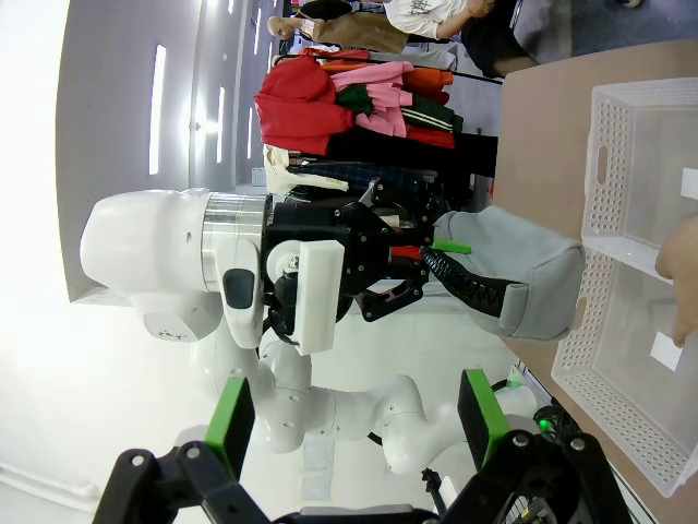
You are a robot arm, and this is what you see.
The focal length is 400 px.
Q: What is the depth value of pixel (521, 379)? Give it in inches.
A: 37.8 in.
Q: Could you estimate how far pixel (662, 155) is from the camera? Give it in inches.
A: Around 15.0 in.
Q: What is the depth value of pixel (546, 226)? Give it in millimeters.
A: I'd say 675 mm.
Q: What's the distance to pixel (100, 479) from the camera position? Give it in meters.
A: Roughly 2.008 m.
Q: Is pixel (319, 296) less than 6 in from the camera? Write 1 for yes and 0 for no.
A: 0
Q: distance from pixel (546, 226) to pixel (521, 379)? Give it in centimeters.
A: About 47.6 cm, straight-line.
